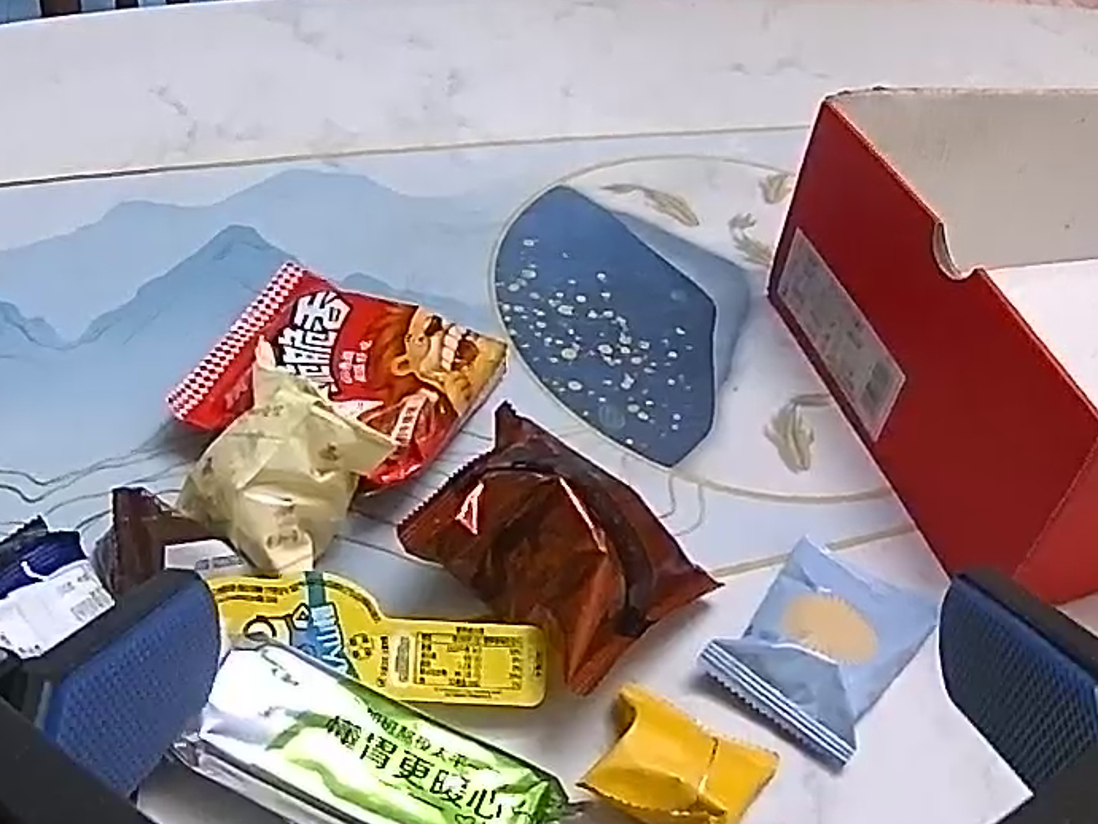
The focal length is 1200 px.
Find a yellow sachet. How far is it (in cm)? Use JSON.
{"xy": [403, 656], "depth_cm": 35.7}
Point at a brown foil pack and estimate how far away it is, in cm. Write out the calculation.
Pixel: (554, 544)
Edge pixels: (461, 468), (647, 631)
Apparent size = sqrt((647 - 461)**2 + (631 - 468)**2) = 247 px
Physical size ~ 7.9 cm
Depth = focal length * physical size / apparent size = 1200 * 7.9 / 247 = 38.4 cm
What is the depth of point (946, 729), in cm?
38.3
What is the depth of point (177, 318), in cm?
48.6
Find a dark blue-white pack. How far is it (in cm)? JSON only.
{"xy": [5, 592], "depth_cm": 32.2}
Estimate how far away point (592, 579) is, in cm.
35.8
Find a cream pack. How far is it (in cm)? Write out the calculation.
Pixel: (276, 473)
Edge pixels: (227, 542), (326, 399)
Apparent size = sqrt((326 - 227)**2 + (542 - 399)**2) = 174 px
Physical size ~ 5.7 cm
Depth = focal length * physical size / apparent size = 1200 * 5.7 / 174 = 39.3 cm
